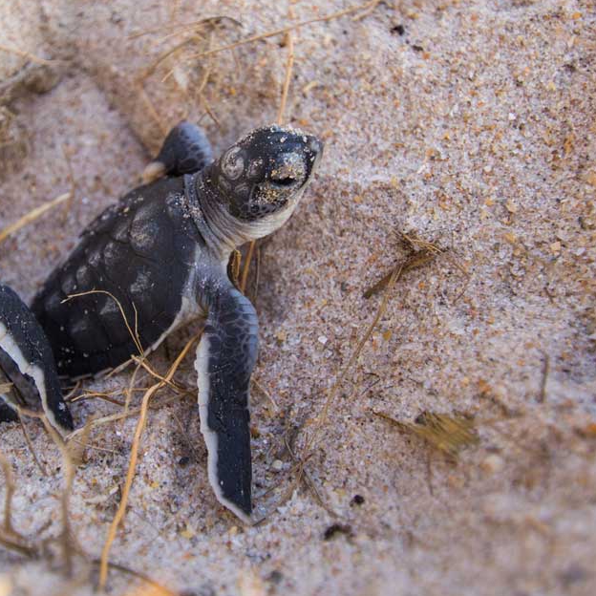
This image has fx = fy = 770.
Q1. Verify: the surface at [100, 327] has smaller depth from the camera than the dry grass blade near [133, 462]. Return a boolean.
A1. false

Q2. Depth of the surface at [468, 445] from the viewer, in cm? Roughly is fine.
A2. 11 cm

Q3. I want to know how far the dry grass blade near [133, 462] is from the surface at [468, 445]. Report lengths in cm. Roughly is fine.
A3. 5 cm

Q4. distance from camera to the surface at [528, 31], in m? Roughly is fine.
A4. 0.14 m

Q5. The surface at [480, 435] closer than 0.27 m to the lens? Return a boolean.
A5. true

